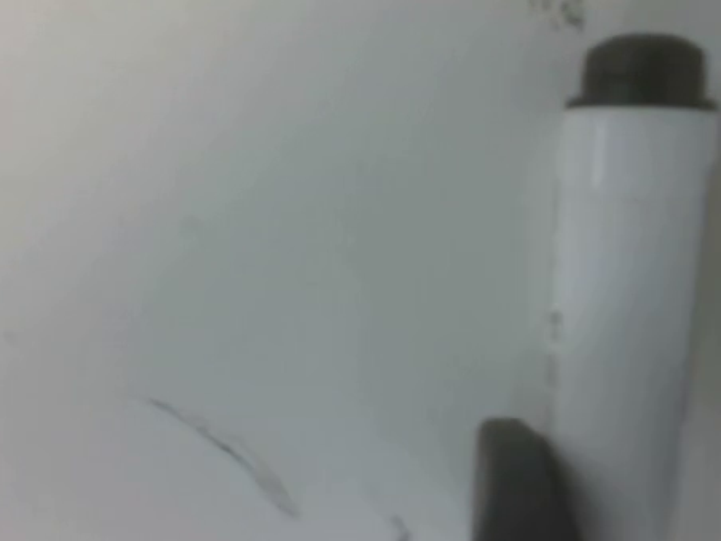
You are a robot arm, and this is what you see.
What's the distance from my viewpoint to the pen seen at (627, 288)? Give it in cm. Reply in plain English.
About 11.2 centimetres from the camera.
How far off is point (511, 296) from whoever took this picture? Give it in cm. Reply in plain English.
Approximately 11.7 centimetres.
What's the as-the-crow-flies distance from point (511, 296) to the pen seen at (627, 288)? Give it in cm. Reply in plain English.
About 1.3 centimetres, straight-line.
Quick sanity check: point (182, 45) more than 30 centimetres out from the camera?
No
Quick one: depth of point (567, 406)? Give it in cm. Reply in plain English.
I'd say 11.6 centimetres.
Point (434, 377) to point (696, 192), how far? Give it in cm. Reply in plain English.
roughly 3.7 centimetres
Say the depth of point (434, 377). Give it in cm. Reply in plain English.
About 11.9 centimetres from the camera.
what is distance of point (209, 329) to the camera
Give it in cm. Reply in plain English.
Maybe 11.9 centimetres.
